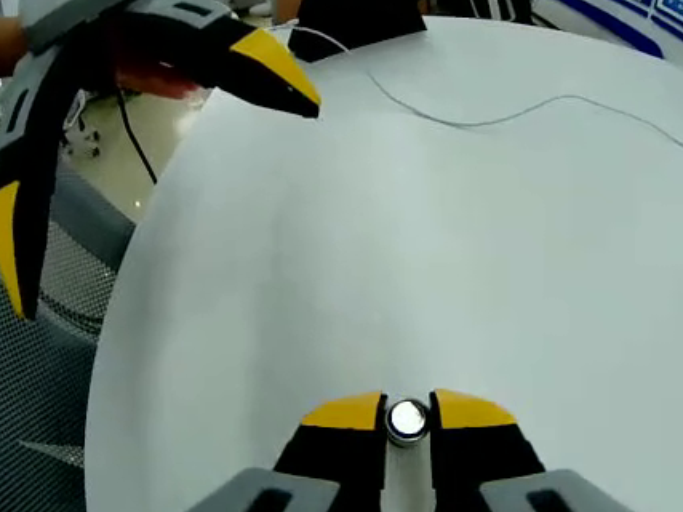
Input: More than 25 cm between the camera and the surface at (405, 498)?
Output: no
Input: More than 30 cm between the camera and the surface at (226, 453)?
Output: no
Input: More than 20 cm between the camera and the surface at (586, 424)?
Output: no
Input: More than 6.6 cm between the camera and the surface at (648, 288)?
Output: yes
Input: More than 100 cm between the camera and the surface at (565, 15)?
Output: yes
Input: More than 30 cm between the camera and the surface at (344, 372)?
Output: no
